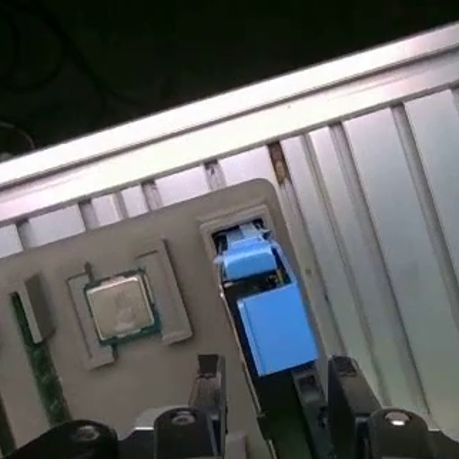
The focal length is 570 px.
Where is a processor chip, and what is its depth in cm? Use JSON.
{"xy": [120, 298], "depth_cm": 31.9}
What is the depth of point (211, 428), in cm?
10.4
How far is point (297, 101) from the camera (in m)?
0.35
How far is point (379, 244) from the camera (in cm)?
34.5
